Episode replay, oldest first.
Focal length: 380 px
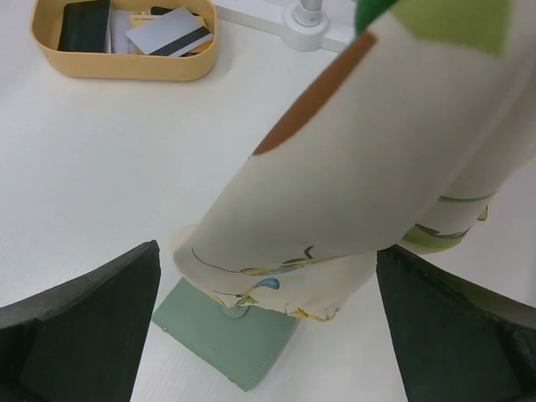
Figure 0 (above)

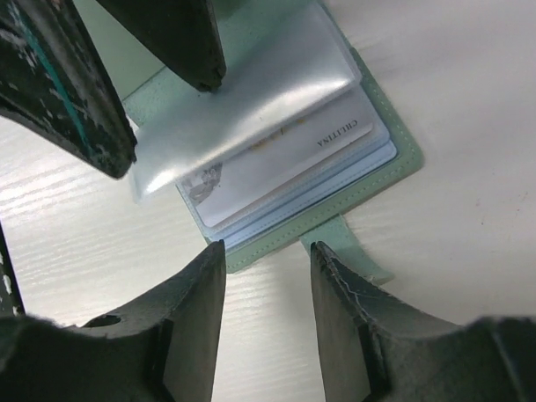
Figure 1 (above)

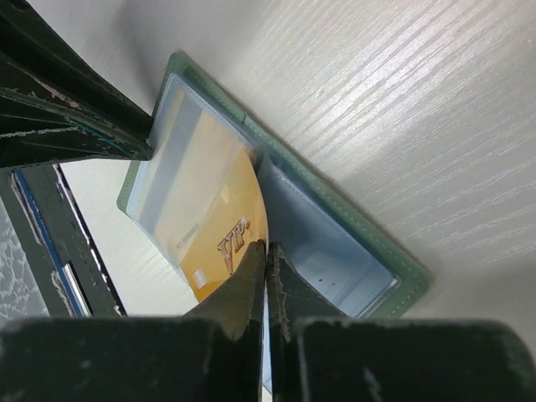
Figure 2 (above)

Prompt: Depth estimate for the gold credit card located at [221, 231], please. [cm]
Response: 17.8 cm

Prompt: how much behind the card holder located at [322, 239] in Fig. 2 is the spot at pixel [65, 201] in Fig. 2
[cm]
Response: 14.3 cm

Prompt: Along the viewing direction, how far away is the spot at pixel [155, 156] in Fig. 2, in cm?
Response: 20.2 cm

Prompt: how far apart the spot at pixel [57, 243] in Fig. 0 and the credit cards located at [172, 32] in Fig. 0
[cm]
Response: 25.9 cm

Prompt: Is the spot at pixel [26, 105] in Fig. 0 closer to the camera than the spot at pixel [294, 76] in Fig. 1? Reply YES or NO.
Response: NO

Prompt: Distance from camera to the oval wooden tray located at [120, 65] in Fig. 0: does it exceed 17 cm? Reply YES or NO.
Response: YES

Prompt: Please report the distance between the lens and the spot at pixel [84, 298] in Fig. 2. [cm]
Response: 30.6 cm

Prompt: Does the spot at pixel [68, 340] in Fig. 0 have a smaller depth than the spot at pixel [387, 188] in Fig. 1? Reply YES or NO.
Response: YES

